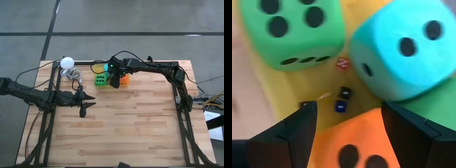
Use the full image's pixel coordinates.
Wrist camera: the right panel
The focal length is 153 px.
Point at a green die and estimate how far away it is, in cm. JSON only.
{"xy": [295, 30], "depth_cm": 11.5}
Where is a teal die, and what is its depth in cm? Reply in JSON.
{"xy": [407, 52], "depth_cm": 12.3}
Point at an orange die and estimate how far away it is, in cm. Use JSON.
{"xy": [353, 140], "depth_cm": 11.2}
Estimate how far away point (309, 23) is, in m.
0.117
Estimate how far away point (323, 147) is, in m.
0.115
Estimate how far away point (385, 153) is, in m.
0.111
